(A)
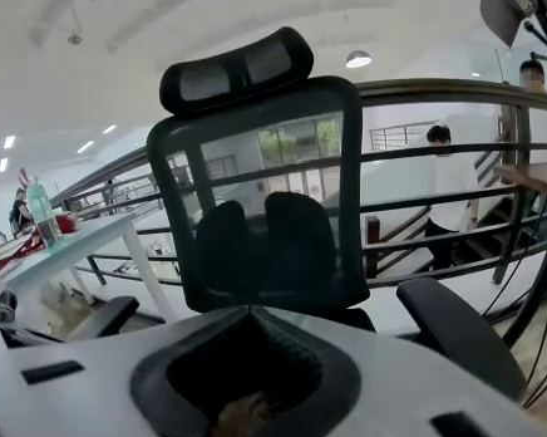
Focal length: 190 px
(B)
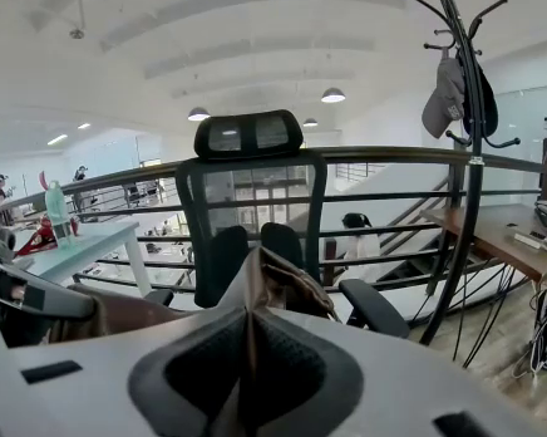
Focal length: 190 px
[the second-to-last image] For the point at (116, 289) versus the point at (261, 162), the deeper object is the point at (116, 289).
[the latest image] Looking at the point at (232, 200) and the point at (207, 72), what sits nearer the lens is the point at (232, 200).
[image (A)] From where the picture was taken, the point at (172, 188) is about 41.6 cm away.
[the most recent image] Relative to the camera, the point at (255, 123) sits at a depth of 61.2 cm.
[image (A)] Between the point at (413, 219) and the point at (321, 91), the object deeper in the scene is the point at (413, 219).
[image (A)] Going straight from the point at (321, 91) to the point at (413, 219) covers 209.5 cm.
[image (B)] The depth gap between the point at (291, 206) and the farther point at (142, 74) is 253.3 cm.
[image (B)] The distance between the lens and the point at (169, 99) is 426.9 cm.
